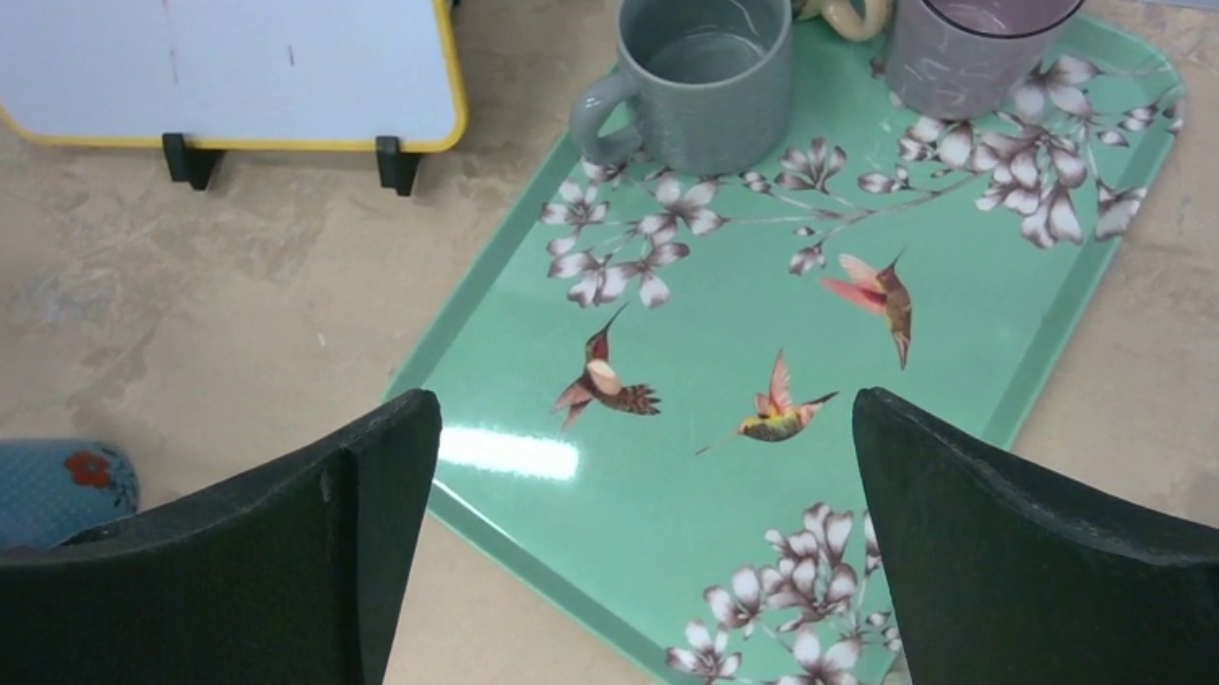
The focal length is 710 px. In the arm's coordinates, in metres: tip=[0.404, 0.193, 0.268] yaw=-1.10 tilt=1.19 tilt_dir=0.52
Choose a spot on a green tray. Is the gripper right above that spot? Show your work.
Green tray: pixel (666, 538)
Where the gripper would land: (711, 486)
Offset right in the picture ≈ -0.025 m
Offset up in the picture ≈ -0.028 m
Picture right, in the arm's axes = (cos(yaw), sin(yaw)) = (cos(-1.10), sin(-1.10)) = (0.454, -0.891)
Picture up, in the arm's axes = (-sin(yaw), cos(yaw)) = (0.891, 0.454)
Move = offset right * picture right + offset up * picture up = -0.025 * (0.454, -0.891) + (-0.028) * (0.891, 0.454) = (-0.036, 0.010) m
Goal = tip + move = (0.404, 0.193) + (-0.036, 0.010) = (0.368, 0.203) m
Distance to move = sqrt((-0.036)^2 + 0.010^2) = 0.037 m
Lined up (within 0.02 m)? 0.037 >= 0.02, so no
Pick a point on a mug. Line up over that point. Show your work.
Mug: pixel (703, 91)
Where the gripper would land: (711, 486)
Offset right in the picture ≈ 0.006 m
Offset up in the picture ≈ 0.186 m
Picture right, in the arm's axes = (cos(yaw), sin(yaw)) = (cos(-1.10), sin(-1.10)) = (0.454, -0.891)
Picture up, in the arm's axes = (-sin(yaw), cos(yaw)) = (0.891, 0.454)
Move = offset right * picture right + offset up * picture up = 0.006 * (0.454, -0.891) + 0.186 * (0.891, 0.454) = (0.168, 0.079) m
Goal = tip + move = (0.404, 0.193) + (0.168, 0.079) = (0.572, 0.272) m
Distance to move = sqrt(0.168^2 + 0.079^2) = 0.186 m
Lined up to begin with (within 0.02 m)? 0.186 >= 0.02, so no
